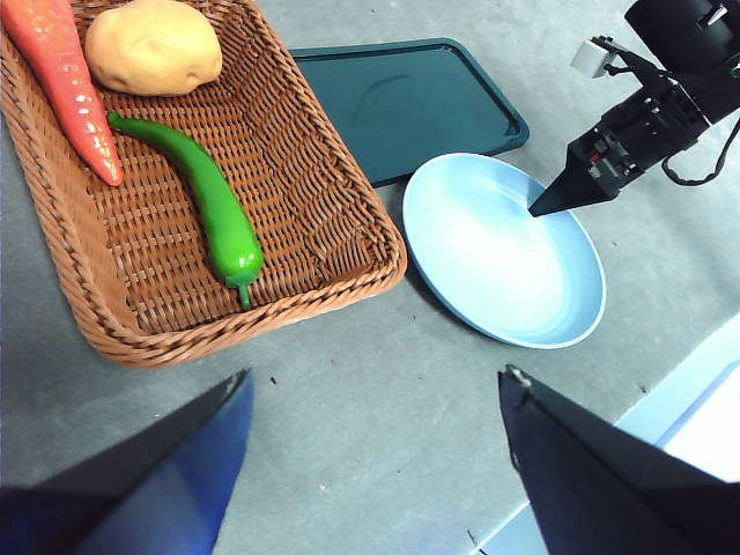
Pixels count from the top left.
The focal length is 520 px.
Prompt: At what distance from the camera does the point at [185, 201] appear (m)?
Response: Roughly 0.362 m

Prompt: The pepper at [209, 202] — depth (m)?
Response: Roughly 0.333 m

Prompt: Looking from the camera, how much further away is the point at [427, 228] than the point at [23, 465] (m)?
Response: Roughly 0.188 m

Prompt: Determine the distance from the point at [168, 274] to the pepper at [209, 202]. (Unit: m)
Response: Roughly 0.052 m

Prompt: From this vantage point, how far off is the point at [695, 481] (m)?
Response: Roughly 0.075 m

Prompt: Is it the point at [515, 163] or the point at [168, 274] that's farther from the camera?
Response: The point at [515, 163]

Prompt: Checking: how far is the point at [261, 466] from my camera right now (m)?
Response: Roughly 0.303 m

